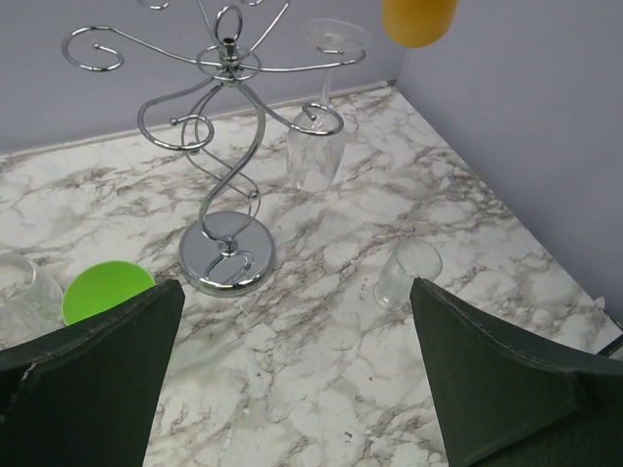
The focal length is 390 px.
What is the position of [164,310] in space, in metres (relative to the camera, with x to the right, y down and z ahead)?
(-0.050, 0.026, 0.131)

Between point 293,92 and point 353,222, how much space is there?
0.359 metres

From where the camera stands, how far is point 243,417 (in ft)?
1.544

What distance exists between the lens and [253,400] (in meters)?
0.484

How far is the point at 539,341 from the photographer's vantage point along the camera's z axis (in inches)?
3.35

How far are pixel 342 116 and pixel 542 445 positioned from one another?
841mm

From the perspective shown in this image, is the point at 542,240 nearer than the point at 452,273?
No

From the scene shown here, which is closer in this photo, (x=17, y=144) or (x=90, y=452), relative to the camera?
(x=90, y=452)

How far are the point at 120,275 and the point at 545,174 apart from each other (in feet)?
2.442

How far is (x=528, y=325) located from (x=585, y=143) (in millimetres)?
329

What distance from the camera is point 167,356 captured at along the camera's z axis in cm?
13.5

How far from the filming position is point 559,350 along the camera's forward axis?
0.078 m

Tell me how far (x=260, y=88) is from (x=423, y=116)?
413 mm

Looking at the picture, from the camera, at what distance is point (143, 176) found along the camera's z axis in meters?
0.658

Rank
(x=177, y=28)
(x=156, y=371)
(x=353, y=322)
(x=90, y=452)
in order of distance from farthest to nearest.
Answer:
(x=177, y=28) → (x=353, y=322) → (x=156, y=371) → (x=90, y=452)

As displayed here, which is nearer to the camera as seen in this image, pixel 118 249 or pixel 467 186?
pixel 118 249

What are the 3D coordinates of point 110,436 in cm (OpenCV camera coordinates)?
(-5.1, 5.2, 9.7)

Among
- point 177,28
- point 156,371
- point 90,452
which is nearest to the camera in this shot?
point 90,452

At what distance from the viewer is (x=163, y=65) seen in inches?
25.86

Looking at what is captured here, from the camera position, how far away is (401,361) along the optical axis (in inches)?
21.59

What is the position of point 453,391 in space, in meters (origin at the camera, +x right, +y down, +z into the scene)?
(0.040, 0.044, 0.107)

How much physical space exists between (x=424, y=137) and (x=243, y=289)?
0.551m

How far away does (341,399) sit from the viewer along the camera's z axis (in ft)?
1.651
